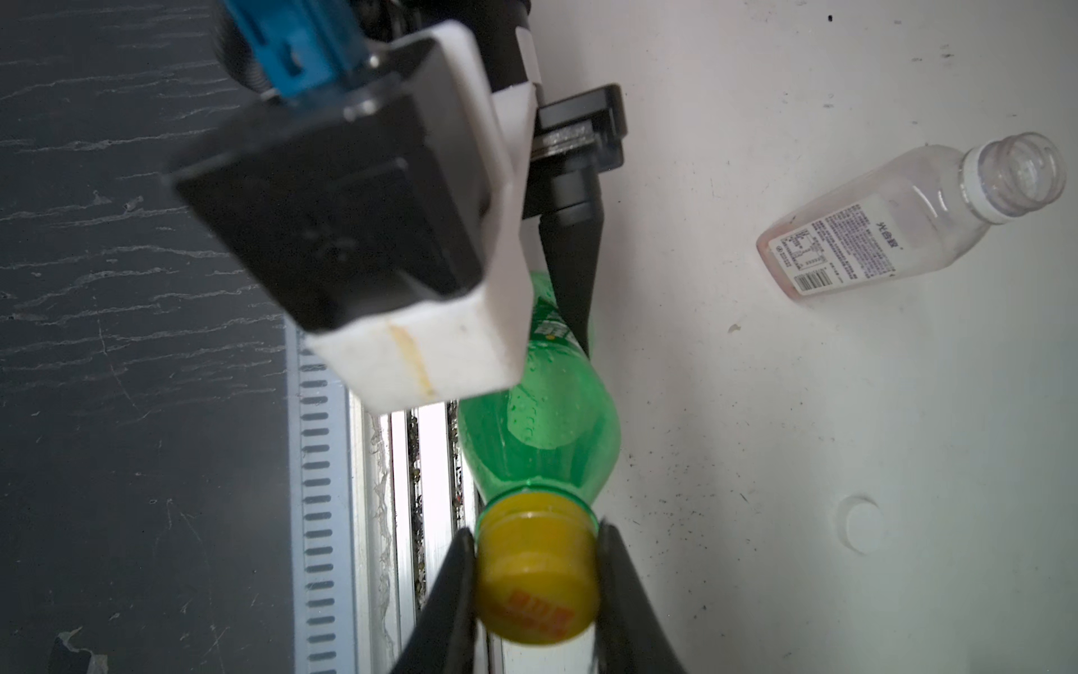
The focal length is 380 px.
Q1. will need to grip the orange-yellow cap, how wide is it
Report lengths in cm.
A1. 2.6cm or so.

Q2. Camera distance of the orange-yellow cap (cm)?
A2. 7.9cm from the camera.

